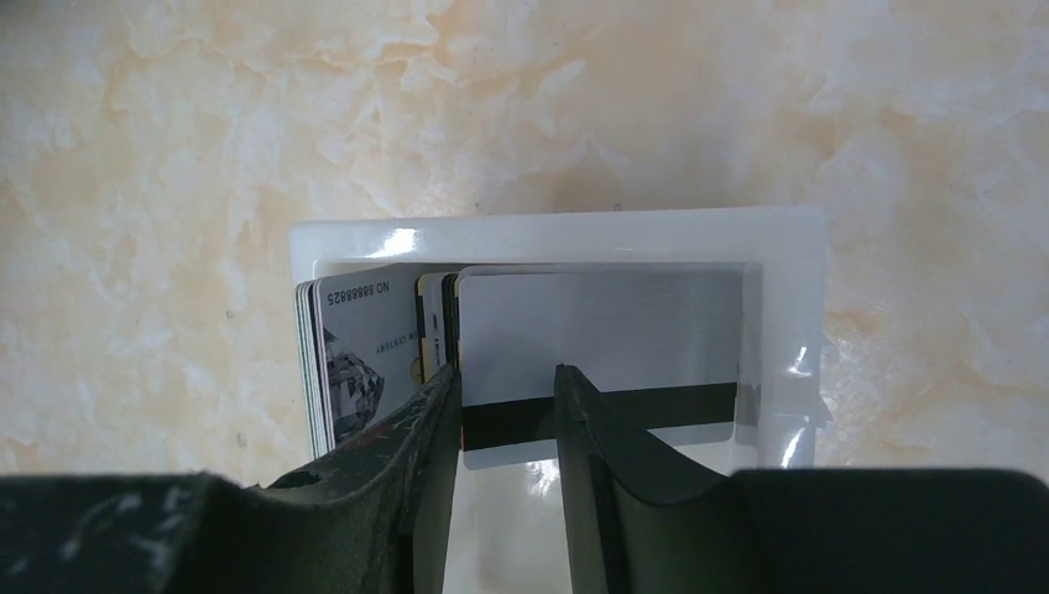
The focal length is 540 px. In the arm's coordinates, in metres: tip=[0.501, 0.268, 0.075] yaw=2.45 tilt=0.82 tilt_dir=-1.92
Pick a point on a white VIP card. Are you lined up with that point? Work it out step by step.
White VIP card: pixel (642, 324)
Going straight down, the gripper lands at: (510, 374)
Error right in the picture ≈ 0.033 m
Error up in the picture ≈ 0.012 m
Picture right, in the arm's axes = (cos(yaw), sin(yaw)) = (cos(2.45), sin(2.45)) = (-0.770, 0.638)
Picture up, in the arm's axes = (-sin(yaw), cos(yaw)) = (-0.638, -0.770)
Move = error right × picture right + error up × picture up = 0.033 × (-0.770, 0.638) + 0.012 × (-0.638, -0.770) = (-0.033, 0.012) m
Goal = tip + move = (0.501, 0.268) + (-0.033, 0.012) = (0.468, 0.280) m
Length of the move = √((-0.033)² + 0.012²) = 0.035 m
Lined up (within 0.02 m)? 0.035 ≥ 0.02, so no
